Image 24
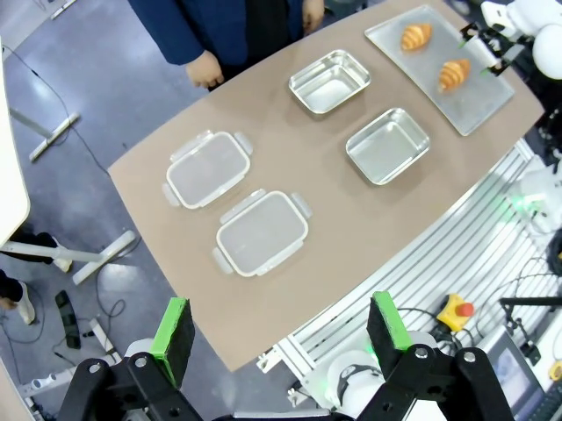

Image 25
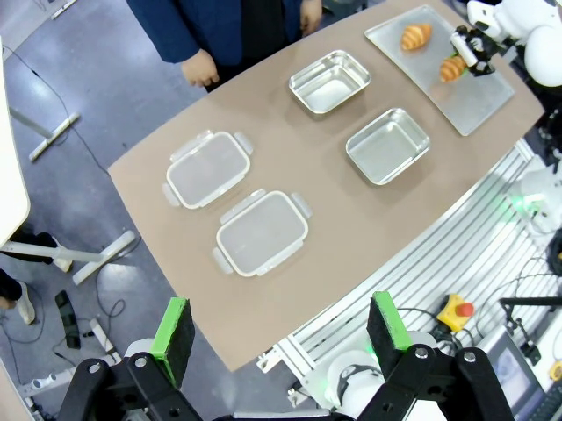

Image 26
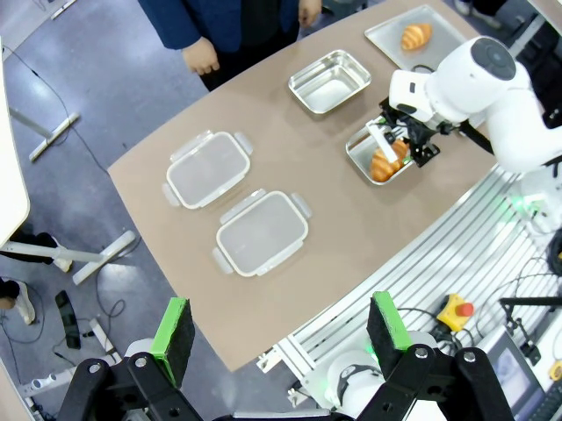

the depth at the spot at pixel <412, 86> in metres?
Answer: 0.44 metres
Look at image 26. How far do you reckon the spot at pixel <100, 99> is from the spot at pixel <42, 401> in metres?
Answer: 2.15 metres
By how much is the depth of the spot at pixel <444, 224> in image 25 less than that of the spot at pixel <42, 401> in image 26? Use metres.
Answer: 0.65 metres
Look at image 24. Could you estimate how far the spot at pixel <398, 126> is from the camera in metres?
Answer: 0.73 metres
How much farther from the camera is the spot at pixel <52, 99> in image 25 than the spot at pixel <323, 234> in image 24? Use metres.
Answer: 1.17 metres
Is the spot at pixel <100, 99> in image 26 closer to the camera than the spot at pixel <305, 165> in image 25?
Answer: No
